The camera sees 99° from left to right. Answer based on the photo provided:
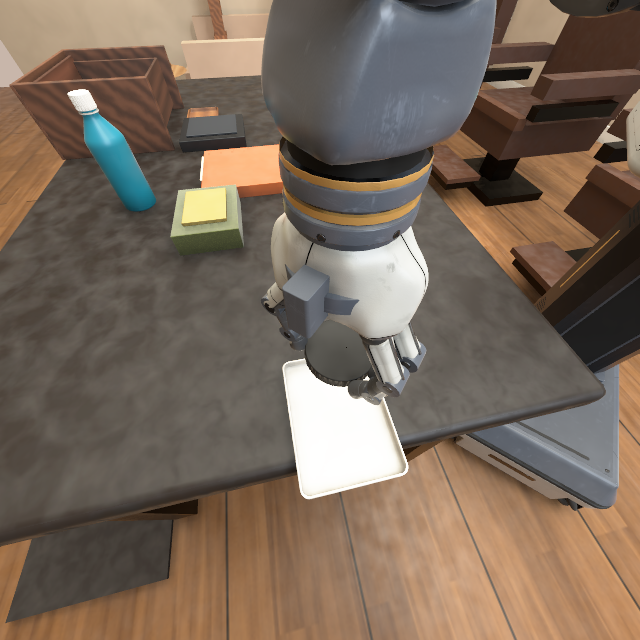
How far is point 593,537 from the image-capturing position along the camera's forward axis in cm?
88.4

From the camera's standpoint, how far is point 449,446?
1.043m

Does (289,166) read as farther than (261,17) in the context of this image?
No

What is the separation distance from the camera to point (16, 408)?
34.7 cm

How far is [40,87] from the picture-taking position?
2.051ft

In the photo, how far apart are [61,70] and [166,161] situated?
15.97 inches

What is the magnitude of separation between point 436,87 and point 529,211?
250.6cm

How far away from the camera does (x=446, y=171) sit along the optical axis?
73.77 inches

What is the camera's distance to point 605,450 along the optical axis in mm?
797

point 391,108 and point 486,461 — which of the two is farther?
point 486,461

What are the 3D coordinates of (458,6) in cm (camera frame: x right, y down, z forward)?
(3.1, -7.1, 6.1)

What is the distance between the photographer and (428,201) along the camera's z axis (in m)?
0.628

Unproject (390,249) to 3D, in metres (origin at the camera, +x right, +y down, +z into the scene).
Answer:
(0.030, -0.030, 0.116)

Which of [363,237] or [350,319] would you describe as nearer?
[363,237]

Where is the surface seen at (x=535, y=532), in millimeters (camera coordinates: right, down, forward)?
(706, 696, 891)

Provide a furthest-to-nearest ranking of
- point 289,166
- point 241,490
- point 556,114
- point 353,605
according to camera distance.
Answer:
point 556,114, point 241,490, point 353,605, point 289,166

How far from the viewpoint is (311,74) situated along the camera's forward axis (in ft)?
0.227

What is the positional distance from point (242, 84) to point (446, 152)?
5.206ft

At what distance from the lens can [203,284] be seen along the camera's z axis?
1.553ft

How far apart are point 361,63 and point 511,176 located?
9.096ft

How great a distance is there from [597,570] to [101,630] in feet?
4.830

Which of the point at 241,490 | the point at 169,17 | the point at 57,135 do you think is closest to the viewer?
the point at 57,135

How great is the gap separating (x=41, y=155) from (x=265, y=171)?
10.496 feet
